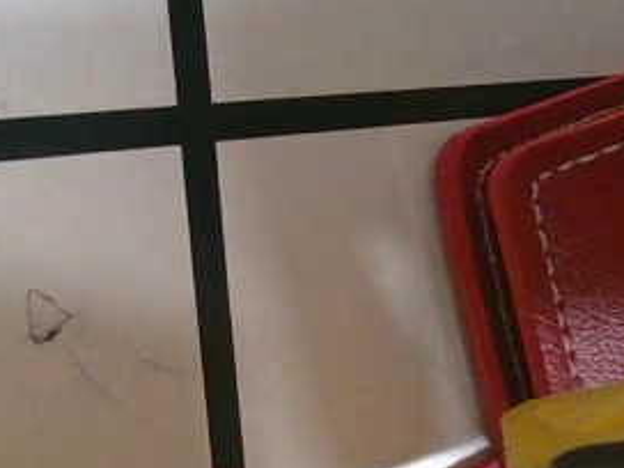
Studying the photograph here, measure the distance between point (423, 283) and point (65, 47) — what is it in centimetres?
5.0

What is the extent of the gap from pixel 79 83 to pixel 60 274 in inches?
0.73

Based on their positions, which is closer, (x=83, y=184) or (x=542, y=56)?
(x=83, y=184)

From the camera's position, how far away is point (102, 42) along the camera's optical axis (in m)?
0.09

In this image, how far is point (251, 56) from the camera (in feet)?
0.32

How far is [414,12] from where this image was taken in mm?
108

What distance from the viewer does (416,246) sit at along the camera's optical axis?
0.360 feet

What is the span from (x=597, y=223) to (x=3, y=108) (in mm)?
67

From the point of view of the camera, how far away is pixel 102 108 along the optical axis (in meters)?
0.09

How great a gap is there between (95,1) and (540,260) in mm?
56

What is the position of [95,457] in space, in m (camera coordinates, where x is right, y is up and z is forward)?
(-0.022, -0.023, 0.089)

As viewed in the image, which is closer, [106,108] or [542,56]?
[106,108]

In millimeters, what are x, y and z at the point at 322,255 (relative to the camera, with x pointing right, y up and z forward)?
(1, -3, 103)

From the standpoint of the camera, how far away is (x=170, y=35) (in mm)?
92

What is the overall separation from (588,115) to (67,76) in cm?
6.5

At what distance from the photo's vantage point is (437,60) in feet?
0.36

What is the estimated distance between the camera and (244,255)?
98 mm

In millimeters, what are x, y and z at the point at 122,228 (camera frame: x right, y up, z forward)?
(-19, 1, 90)

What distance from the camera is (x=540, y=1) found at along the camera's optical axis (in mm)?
118

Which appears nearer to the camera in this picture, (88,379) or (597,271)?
(88,379)

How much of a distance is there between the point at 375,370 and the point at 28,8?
55 millimetres
